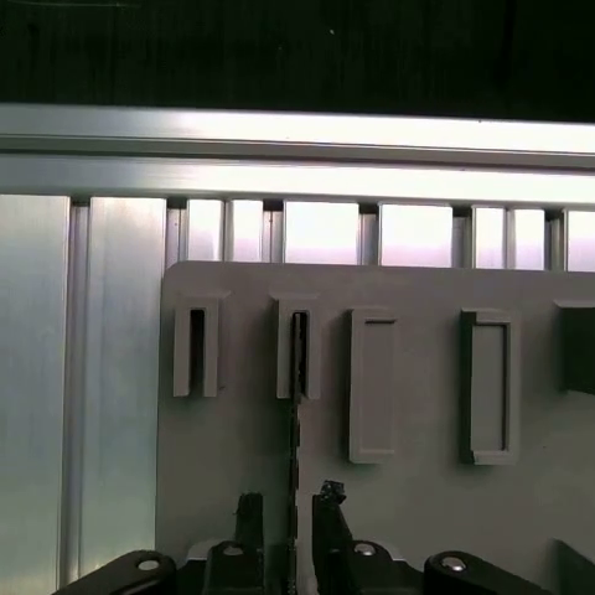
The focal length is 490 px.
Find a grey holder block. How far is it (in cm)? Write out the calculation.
Pixel: (491, 331)
Edges: (490, 310), (490, 464)
Size in the image = 464 - 310 = 154 px
True size ≈ 5.8 cm
Distance from the camera = focal length × true size / size in the image = 490 × 5.8 / 154 = 18.5 cm
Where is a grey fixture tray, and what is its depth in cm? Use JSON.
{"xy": [449, 408], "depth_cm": 19.5}
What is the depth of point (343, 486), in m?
0.189
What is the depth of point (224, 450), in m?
0.194
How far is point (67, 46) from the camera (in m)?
1.011
